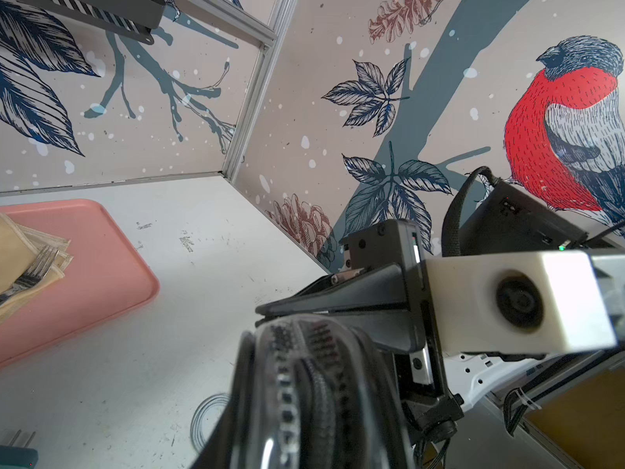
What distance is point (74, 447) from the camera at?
In camera coordinates, point (74, 447) has a depth of 27.8 cm.

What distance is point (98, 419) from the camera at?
In camera coordinates, point (98, 419) has a depth of 30.3 cm.

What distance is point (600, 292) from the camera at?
In camera coordinates, point (600, 292) has a depth of 8.9 cm.

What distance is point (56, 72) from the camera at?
In camera coordinates, point (56, 72) has a depth of 44.3 cm.

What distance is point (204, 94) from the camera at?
In camera coordinates, point (204, 94) has a depth of 70.0 cm.

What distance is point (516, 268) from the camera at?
In camera coordinates, point (516, 268) has a depth of 10.2 cm.

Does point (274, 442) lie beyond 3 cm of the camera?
Yes.

